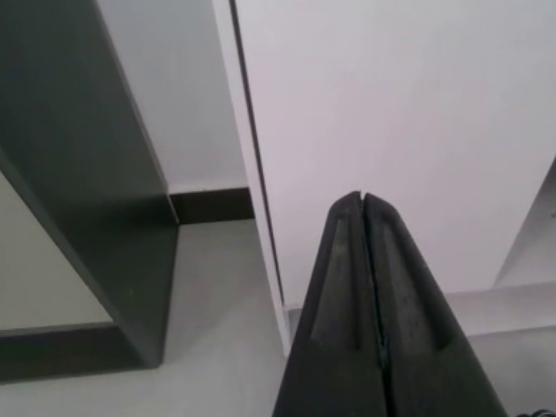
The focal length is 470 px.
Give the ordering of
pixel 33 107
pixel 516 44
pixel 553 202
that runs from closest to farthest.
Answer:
pixel 516 44 → pixel 33 107 → pixel 553 202

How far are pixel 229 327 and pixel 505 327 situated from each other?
0.342m

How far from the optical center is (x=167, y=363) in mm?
572

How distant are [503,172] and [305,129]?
0.156 meters

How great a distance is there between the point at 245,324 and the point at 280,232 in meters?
0.256

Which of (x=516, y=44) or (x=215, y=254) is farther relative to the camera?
(x=215, y=254)

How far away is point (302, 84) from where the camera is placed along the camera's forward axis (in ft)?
0.914

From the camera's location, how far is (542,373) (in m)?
0.516

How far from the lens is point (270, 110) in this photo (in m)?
0.291

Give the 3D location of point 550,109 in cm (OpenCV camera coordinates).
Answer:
(18.0, -6.6, 29.2)

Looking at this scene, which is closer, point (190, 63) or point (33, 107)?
point (33, 107)

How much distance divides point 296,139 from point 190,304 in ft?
1.255

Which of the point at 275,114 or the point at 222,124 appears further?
the point at 222,124

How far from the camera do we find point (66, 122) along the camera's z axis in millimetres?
401

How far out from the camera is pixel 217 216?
0.711 m

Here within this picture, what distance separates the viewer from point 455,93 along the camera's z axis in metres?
0.283

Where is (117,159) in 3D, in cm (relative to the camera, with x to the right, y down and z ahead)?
(-16.4, -5.1, 50.5)

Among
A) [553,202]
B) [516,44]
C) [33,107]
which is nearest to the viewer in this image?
[516,44]

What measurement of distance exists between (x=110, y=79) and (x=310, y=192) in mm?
281

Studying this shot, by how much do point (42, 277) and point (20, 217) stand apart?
0.258 ft

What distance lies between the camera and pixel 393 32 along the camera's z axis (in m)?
0.254

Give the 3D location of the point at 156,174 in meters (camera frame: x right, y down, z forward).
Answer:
(-0.158, -0.043, 0.636)

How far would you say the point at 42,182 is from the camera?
13.94 inches
